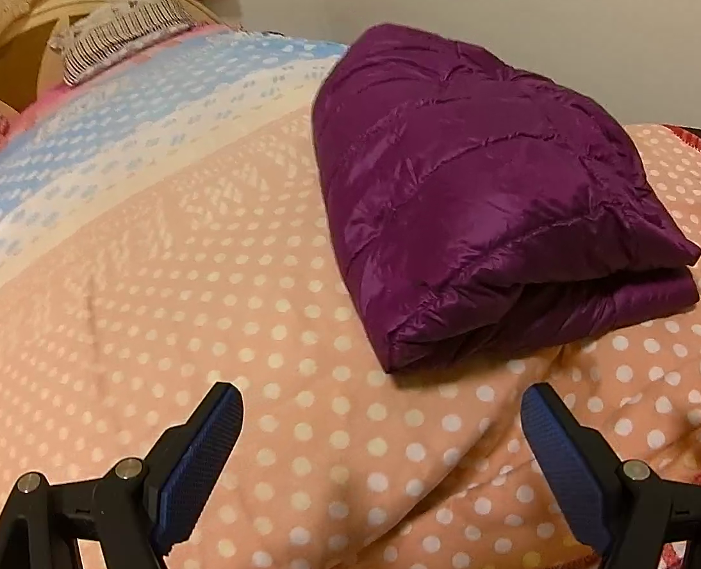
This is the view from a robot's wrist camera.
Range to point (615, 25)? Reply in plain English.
Point (615, 25) sits 75.2 cm from the camera.
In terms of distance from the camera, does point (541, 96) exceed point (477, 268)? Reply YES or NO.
YES
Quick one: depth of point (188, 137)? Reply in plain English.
The distance from the camera to point (188, 137) is 46.4 cm.
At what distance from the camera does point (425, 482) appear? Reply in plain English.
The distance from the camera to point (425, 482) is 17.9 cm.
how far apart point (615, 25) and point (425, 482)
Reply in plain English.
Measured in 3D, the distance from point (615, 25) to point (425, 482) is 124.8 cm.
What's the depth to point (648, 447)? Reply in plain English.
The distance from the camera to point (648, 447) is 13.9 cm.
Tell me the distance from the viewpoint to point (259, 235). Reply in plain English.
From where the picture was taken, point (259, 235) is about 28.9 cm away.
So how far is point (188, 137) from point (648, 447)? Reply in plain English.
The distance of point (188, 137) from point (648, 447) is about 55.6 cm.
